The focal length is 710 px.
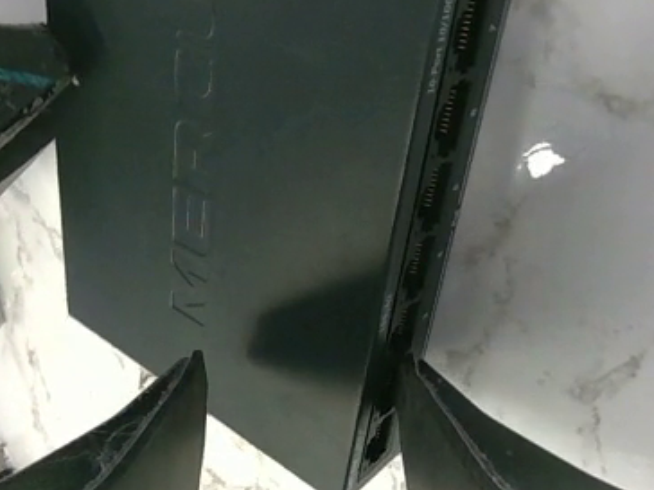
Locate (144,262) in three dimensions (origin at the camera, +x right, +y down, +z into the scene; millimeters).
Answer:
(-44, 4, 167)

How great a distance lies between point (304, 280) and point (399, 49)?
0.159 ft

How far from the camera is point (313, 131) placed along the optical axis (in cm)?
12.3

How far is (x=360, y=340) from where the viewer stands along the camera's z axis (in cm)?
13.1

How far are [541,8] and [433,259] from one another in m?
0.047

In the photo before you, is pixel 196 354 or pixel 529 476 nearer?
pixel 529 476

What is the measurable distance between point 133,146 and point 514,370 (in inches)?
3.72

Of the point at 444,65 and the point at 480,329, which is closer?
the point at 444,65

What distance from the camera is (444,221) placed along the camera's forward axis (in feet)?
0.425

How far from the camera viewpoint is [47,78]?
14.7 cm

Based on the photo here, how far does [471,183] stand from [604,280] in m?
0.030

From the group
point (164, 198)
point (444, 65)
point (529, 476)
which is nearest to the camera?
point (529, 476)

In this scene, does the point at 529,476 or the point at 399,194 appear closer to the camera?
the point at 529,476

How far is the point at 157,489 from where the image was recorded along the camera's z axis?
0.319 ft

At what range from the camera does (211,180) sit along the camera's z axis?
14.3 centimetres

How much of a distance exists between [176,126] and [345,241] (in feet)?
0.149

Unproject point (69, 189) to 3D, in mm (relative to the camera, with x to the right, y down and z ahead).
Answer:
(-66, -14, 177)

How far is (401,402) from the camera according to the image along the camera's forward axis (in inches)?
5.43

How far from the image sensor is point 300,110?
0.123m

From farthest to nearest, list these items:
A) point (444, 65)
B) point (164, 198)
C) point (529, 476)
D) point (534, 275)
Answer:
point (164, 198) > point (534, 275) > point (444, 65) > point (529, 476)

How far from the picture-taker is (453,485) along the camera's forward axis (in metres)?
0.092

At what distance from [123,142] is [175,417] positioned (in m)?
0.071

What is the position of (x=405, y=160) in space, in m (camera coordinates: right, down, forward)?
(0.012, -0.013, 0.113)
